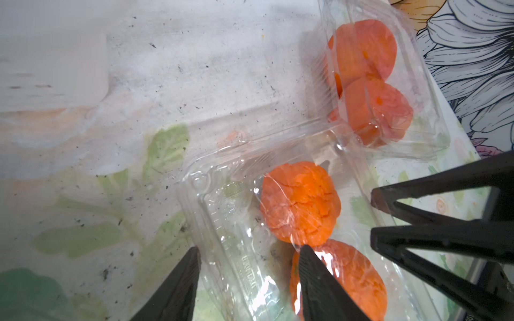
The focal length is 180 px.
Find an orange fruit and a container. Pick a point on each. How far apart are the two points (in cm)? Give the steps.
Orange fruit: pixel (300, 203), depth ≈ 13.9 cm
Container: pixel (247, 259), depth ≈ 15.0 cm
Offset in the image plane ≈ 6.2 cm
Depth offset = 15.0 - 13.9 = 1.1 cm
Straight-line distance = √(offset in the image plane² + depth offset²) = √(6.2² + 1.1²) = 6.3 cm
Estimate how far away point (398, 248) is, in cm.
10.7
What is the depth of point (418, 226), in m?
0.100
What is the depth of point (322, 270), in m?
0.075
